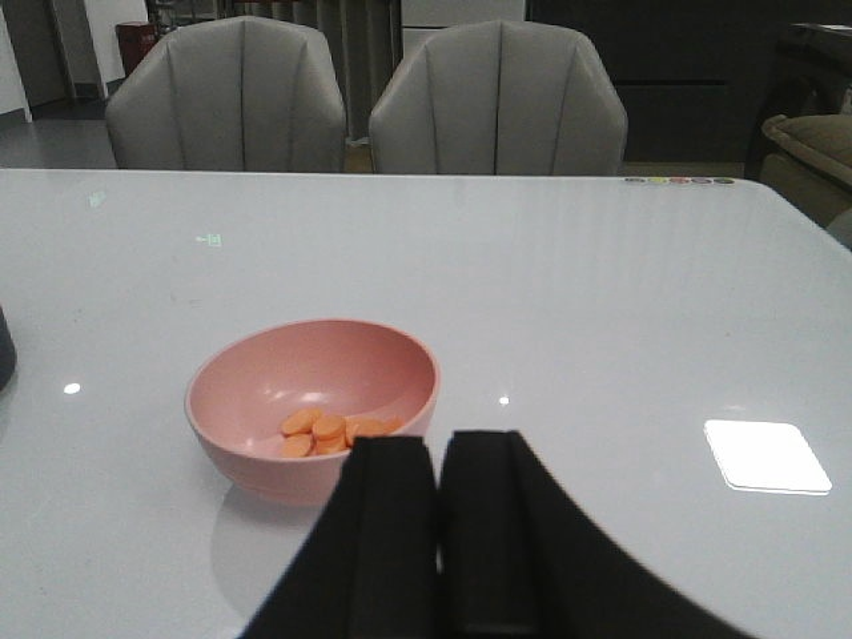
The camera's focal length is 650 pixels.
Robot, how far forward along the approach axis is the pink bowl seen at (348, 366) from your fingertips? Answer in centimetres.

28.3 centimetres

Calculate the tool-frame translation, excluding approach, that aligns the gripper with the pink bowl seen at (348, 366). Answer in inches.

2.1 inches to the left; 4.5 inches down

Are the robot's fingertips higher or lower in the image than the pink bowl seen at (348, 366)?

lower

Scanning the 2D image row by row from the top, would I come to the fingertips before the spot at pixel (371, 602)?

yes

